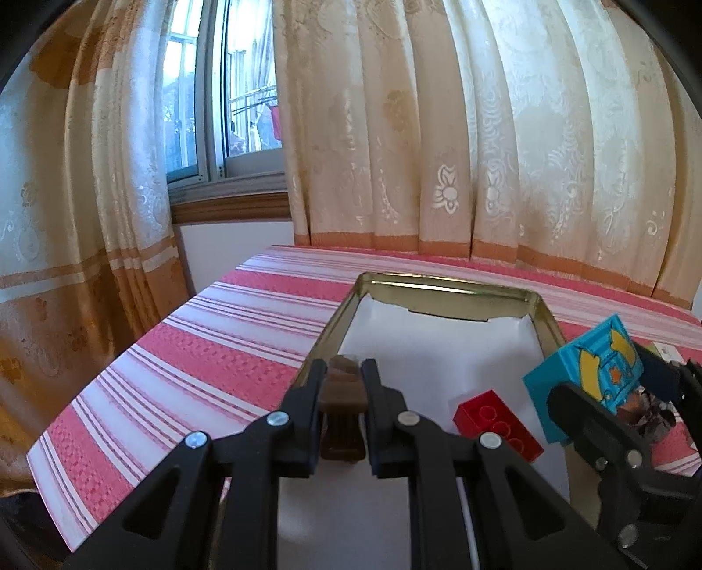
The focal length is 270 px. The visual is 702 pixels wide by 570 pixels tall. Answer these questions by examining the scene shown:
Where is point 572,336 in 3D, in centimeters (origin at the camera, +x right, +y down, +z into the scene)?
(28.4, 4.4, 24.1)

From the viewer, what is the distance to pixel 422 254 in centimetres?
46.5

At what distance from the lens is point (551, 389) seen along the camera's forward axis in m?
0.082

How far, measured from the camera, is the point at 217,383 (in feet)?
0.700

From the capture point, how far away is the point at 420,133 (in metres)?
0.357

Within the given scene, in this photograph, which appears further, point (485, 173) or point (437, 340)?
point (485, 173)

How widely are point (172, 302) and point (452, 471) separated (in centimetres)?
82.9

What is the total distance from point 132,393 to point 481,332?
36.2 cm

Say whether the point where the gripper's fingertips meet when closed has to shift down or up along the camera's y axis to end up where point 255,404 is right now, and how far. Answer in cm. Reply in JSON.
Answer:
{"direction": "down", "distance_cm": 4.9}

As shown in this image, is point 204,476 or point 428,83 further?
point 428,83

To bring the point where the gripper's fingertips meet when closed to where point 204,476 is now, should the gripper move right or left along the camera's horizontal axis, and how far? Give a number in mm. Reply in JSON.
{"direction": "left", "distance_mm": 37}

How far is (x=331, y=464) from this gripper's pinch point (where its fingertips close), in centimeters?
7.0

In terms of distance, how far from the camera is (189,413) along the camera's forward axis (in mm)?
181

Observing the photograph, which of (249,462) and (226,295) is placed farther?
(226,295)

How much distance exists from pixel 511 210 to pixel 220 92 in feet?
2.624

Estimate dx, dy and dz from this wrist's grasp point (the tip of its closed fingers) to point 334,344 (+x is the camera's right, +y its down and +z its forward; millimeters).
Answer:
(-7, 2, 91)

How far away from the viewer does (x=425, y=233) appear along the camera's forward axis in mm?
443

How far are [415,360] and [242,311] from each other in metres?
0.214

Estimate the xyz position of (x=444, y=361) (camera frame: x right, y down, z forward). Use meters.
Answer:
(0.090, 0.054, 0.224)

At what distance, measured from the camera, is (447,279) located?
0.882 ft

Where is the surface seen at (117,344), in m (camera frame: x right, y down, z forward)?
(-0.814, 0.159, 0.703)

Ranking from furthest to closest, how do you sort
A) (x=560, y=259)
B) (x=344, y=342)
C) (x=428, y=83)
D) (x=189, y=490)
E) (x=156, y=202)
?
1. (x=156, y=202)
2. (x=560, y=259)
3. (x=428, y=83)
4. (x=344, y=342)
5. (x=189, y=490)

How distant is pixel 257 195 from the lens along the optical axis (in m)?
0.561

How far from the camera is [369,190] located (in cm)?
43.1

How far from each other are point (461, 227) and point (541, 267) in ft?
0.584

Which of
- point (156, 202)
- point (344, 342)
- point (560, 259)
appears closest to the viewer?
point (344, 342)

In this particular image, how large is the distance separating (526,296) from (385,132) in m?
0.321
